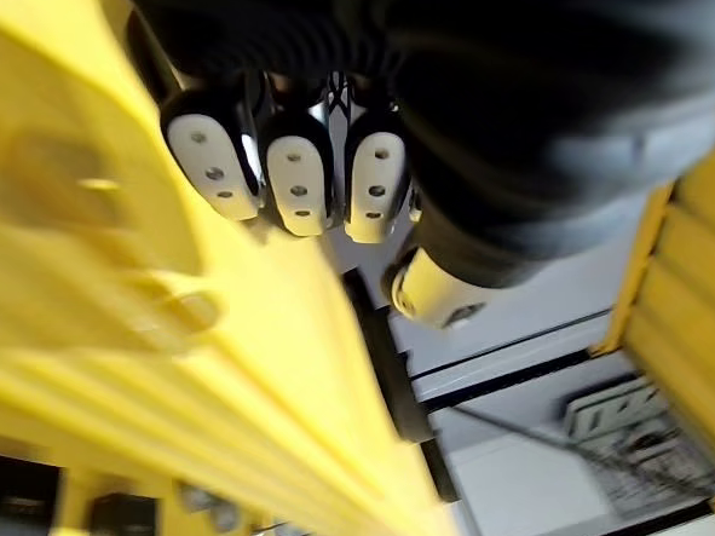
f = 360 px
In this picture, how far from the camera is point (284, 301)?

8.4 inches

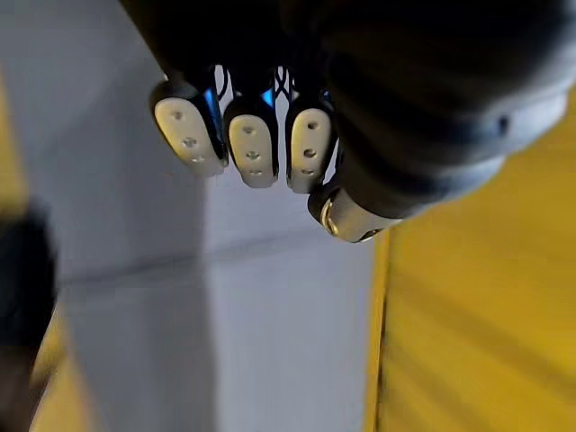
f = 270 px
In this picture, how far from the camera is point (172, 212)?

26.9 inches

